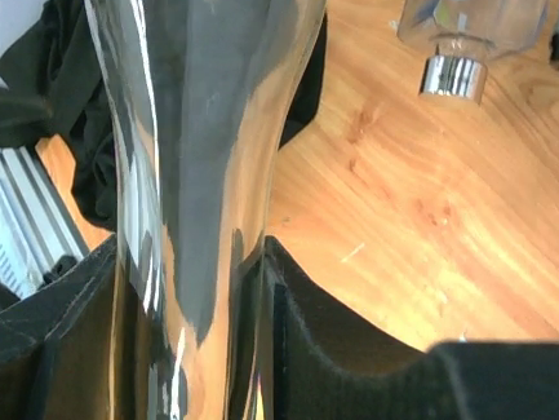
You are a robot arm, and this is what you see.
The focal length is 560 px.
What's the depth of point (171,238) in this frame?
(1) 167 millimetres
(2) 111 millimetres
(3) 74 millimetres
(2)
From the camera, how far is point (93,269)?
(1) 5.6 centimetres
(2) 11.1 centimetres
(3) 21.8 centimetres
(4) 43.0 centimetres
(2)
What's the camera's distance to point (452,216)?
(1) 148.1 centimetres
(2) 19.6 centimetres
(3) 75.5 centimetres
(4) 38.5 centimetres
(4)
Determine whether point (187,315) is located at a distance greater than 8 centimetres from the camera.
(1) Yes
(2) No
(1)
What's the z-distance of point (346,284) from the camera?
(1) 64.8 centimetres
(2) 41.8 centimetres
(2)
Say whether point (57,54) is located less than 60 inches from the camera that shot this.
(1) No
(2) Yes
(2)
